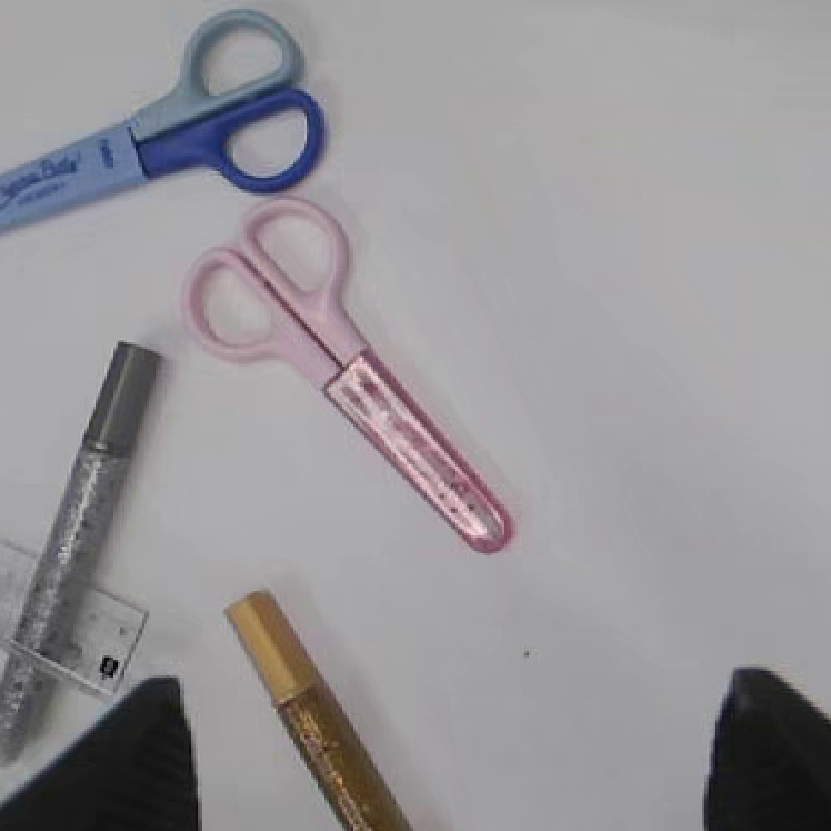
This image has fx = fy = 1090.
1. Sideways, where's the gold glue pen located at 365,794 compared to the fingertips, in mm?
20 mm to the left
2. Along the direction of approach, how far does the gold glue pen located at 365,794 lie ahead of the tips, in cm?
14.3 cm
